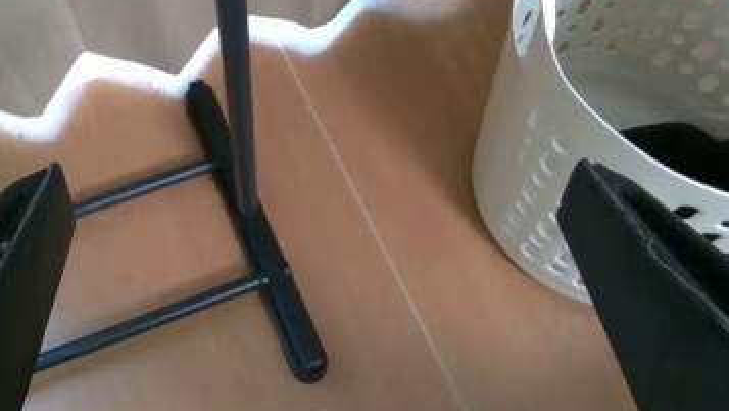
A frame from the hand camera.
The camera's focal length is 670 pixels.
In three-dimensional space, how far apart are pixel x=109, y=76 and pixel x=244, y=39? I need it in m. 0.448 m
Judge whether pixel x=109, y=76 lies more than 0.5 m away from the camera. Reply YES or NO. YES
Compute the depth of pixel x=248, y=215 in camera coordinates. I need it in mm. 748 mm
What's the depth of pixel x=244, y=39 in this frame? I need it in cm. 49.3 cm
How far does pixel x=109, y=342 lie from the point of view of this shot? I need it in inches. 27.4 in
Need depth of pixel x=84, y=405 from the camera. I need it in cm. 67.1 cm
